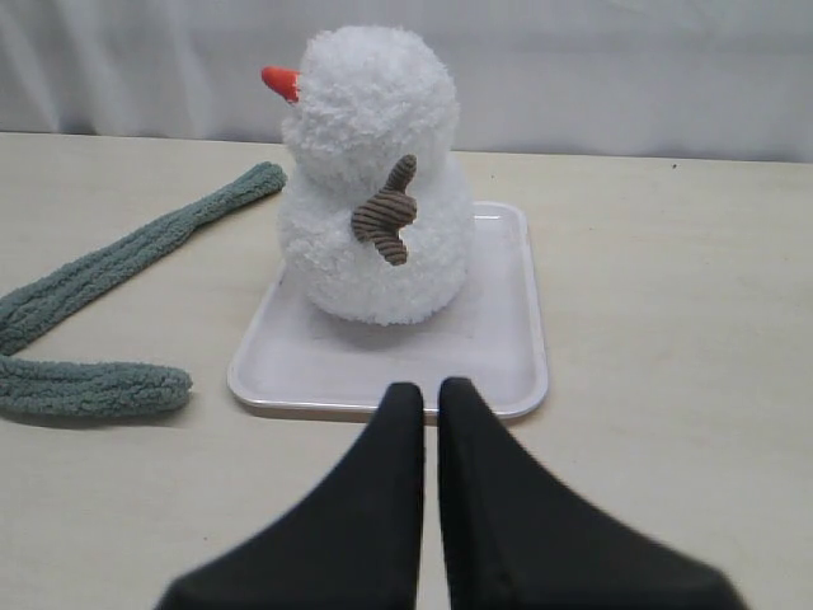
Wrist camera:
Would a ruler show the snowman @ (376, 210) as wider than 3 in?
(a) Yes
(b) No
a
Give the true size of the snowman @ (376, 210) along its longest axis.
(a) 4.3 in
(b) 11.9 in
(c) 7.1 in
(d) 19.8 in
c
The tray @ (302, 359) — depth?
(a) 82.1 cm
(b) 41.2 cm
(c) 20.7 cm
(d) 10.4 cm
b
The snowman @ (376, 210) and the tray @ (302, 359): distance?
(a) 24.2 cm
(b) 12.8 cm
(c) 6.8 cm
b
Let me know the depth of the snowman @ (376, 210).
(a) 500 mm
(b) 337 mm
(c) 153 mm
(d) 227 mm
b
